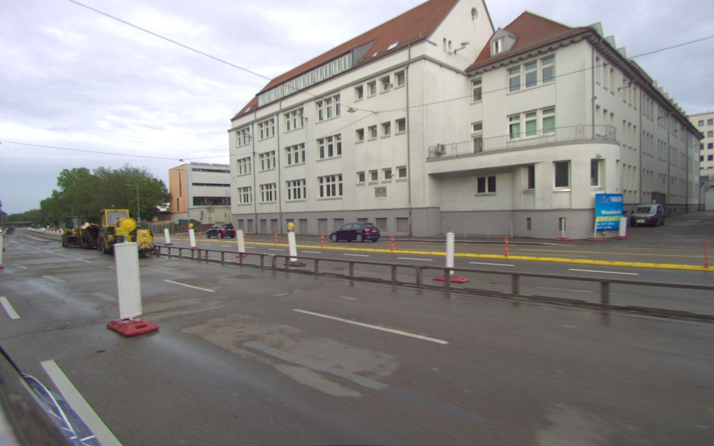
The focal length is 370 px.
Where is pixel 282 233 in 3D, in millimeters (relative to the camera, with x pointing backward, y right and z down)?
(-42660, -7908, 1307)

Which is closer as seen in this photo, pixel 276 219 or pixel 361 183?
pixel 361 183

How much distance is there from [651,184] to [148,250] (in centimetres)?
4786

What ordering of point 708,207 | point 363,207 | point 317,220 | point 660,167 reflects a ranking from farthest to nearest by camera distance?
point 708,207
point 660,167
point 317,220
point 363,207

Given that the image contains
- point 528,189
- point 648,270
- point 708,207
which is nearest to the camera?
point 648,270

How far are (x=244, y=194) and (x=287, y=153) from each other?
36.2 ft

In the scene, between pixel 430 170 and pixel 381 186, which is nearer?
pixel 430 170

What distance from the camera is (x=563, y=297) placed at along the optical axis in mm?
7803

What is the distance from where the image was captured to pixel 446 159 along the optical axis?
30271 millimetres

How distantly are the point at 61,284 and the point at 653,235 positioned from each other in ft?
107

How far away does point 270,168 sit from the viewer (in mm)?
48328

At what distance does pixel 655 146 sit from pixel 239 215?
163ft

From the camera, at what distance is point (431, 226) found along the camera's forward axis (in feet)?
94.9

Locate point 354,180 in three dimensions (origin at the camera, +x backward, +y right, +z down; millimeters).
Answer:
(-33982, 253, -3673)

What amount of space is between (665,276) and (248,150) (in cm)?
4497

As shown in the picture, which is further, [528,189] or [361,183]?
[361,183]

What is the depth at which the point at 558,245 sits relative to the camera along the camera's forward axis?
21671mm

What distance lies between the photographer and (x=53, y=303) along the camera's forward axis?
7.94 m

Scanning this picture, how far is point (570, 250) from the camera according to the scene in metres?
19.1

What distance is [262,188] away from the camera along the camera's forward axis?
4553 centimetres

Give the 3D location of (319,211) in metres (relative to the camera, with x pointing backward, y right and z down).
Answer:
(-37.76, -3.21, -1.01)

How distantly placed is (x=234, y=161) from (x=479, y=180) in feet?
113

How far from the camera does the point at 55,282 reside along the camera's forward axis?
11.3 meters
